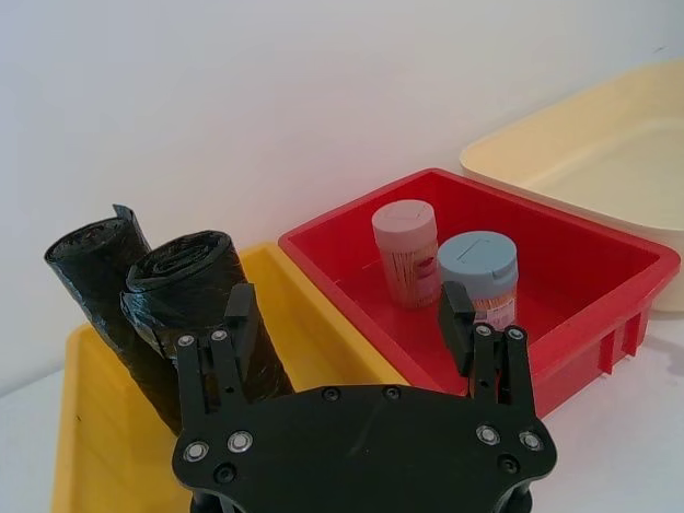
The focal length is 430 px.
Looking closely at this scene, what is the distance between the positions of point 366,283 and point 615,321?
0.744ft

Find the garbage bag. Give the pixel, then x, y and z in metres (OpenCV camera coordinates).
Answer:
(183, 269), at (-0.066, 0.006, 0.181)

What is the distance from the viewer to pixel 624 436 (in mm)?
240

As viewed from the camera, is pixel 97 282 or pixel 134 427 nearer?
pixel 97 282

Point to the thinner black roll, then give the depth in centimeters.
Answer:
(91, 267), 22.3 centimeters

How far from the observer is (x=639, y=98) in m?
0.54

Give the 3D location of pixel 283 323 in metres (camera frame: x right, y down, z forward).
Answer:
(-0.053, 0.061, 0.393)

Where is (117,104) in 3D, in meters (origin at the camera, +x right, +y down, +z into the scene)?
(-0.194, -0.131, 0.372)

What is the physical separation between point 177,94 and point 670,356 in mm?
433

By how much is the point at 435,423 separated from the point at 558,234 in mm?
258

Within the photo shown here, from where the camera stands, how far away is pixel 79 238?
0.783 feet

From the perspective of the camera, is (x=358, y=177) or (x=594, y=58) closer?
(x=358, y=177)

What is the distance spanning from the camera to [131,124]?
383mm

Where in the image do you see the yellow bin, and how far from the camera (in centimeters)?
[71,431], 24.6 centimeters

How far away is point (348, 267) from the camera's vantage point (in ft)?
1.40

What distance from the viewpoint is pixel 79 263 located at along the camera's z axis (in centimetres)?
22.0

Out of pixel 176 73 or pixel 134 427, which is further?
pixel 176 73

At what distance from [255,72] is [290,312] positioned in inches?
9.01

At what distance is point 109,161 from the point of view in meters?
0.39

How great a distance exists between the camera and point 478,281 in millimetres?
263

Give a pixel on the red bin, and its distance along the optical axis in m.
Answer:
(586, 271), 0.305 m
